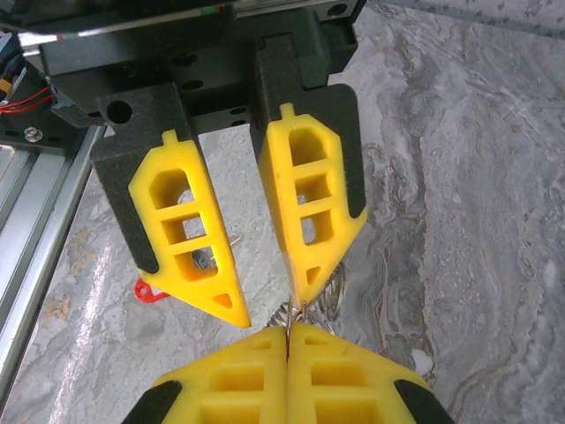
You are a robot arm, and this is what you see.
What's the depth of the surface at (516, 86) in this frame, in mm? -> The surface at (516, 86) sits about 492 mm away.
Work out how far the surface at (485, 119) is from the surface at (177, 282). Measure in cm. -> 47.1 cm or so.
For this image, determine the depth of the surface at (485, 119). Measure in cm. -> 44.2 cm, roughly.
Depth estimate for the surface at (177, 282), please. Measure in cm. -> Roughly 10.0 cm.
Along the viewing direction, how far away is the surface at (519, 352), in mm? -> About 296 mm from the camera.
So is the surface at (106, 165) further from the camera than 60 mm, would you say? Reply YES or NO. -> YES
